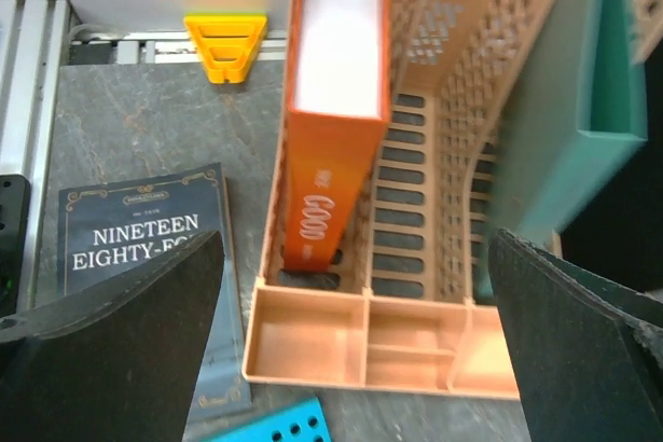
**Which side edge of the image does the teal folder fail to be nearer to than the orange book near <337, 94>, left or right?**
left

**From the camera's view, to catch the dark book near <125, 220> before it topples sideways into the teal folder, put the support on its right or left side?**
right

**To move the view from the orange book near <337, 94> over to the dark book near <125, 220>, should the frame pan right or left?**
left

